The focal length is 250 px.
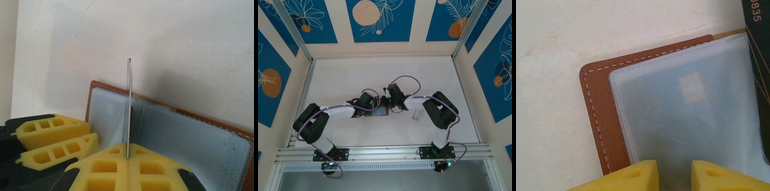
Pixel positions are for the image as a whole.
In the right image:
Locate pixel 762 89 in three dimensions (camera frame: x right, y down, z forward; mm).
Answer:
(46, -2, 91)

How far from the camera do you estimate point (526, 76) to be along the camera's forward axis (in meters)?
0.11

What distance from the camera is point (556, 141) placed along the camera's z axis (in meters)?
0.11

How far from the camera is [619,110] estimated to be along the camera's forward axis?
0.10 meters

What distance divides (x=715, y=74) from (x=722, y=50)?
1.0 centimetres

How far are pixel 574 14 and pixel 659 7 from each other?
0.04 metres

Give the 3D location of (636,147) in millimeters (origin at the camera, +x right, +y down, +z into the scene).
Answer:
(-3, 21, 100)

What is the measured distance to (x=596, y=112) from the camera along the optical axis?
4.07 inches

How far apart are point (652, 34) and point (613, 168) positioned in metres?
0.06

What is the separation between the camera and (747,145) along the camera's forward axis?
0.329 ft

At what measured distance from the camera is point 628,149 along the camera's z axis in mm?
101

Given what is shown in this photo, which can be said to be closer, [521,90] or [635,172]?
[635,172]

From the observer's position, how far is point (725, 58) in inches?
3.89

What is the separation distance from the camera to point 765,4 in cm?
7.9

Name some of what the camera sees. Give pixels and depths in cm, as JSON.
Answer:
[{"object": "faint card chip", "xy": [691, 87], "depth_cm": 9.8}]

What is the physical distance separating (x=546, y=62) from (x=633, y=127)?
0.153 feet
